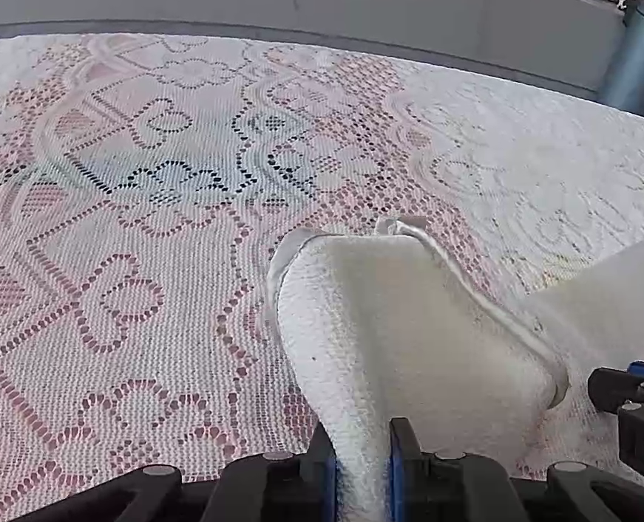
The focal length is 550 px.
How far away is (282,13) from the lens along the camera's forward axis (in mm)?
1489

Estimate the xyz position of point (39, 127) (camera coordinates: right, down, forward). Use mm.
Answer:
(-174, -84, 302)

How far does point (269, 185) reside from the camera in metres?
0.289

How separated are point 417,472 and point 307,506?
0.077 ft

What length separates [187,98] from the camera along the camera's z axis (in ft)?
1.115

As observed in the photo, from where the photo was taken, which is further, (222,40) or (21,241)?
(222,40)

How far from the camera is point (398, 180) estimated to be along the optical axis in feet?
1.011

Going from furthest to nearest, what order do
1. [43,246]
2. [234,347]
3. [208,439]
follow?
[43,246]
[234,347]
[208,439]

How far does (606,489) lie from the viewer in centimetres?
8.0

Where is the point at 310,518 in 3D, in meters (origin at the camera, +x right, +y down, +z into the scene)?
(-0.003, 0.048, 0.095)

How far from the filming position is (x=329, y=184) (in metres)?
0.297

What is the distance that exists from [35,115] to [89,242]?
133mm

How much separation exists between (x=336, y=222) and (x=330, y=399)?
0.494 ft

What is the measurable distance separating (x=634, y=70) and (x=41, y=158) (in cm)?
168.3

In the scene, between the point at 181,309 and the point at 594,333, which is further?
the point at 594,333

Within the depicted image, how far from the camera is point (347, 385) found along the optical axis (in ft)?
0.448

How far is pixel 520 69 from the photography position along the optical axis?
5.264 feet
